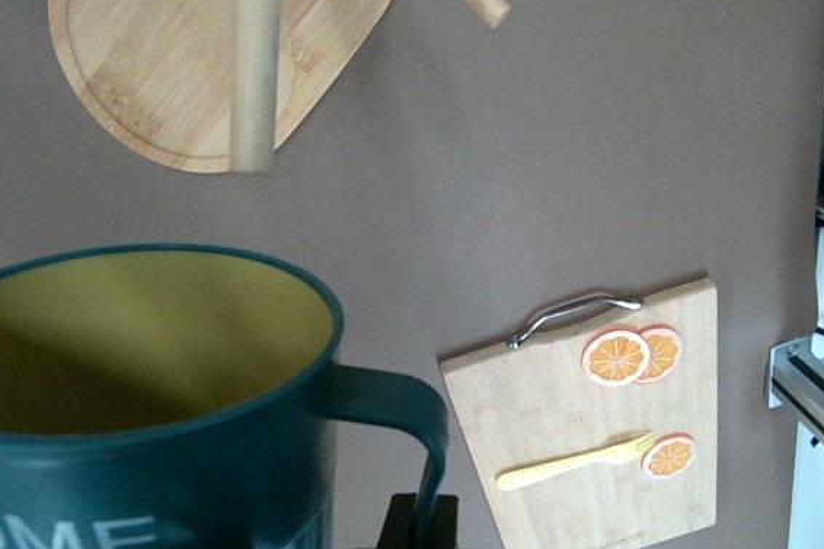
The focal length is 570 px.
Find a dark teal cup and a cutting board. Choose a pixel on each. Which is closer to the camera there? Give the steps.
Dark teal cup: at (171, 388), depth ~ 16.6 cm
Cutting board: at (527, 402), depth ~ 49.6 cm
Compare the depths: 16.6 < 49.6
Closer to the camera: dark teal cup
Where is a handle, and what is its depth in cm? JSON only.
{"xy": [631, 303], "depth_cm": 46.3}
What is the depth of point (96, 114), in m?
0.327
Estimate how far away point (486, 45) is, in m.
0.353
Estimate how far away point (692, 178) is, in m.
0.424
